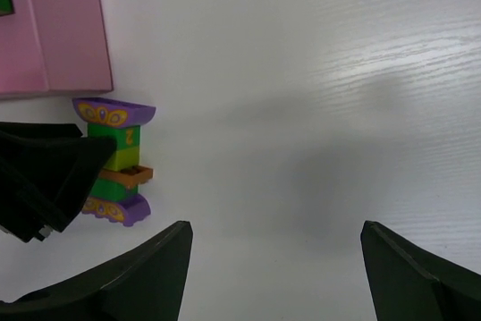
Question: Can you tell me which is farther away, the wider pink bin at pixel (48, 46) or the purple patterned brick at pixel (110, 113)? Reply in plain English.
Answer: Measured from the camera, the farther of the wider pink bin at pixel (48, 46) and the purple patterned brick at pixel (110, 113) is the purple patterned brick.

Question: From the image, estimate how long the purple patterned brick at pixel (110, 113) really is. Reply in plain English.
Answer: From one end to the other, the purple patterned brick at pixel (110, 113) is roughly 6.6 cm.

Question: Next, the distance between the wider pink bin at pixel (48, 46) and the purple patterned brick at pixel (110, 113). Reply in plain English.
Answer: In the real scene, the wider pink bin at pixel (48, 46) and the purple patterned brick at pixel (110, 113) are separated by 6.4 cm, point to point.

